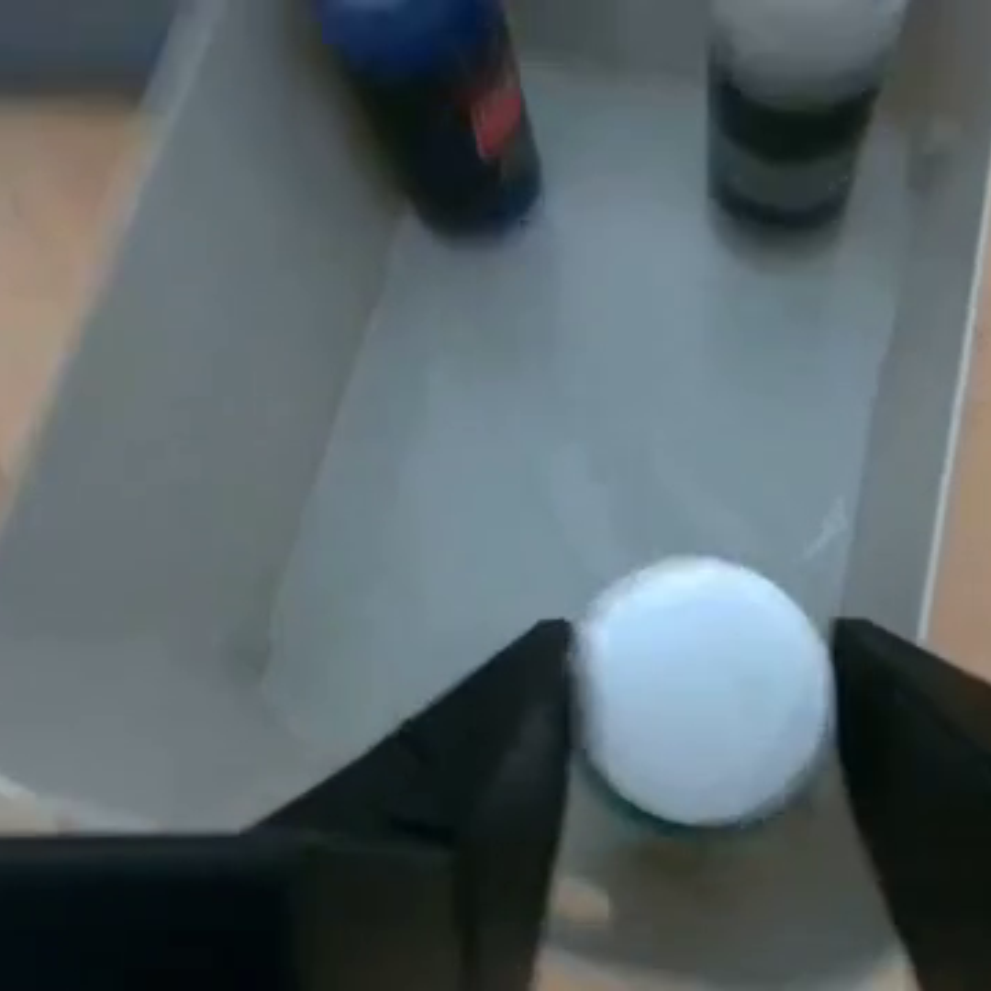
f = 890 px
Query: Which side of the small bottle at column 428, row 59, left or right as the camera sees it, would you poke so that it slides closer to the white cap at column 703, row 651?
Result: Left
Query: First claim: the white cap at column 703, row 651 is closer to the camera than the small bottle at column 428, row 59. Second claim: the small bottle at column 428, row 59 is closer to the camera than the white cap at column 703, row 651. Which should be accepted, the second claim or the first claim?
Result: The first claim
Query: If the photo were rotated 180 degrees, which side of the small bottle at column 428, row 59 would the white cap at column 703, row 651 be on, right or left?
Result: Left
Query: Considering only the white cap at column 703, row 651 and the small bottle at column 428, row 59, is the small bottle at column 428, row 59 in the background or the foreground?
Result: The background
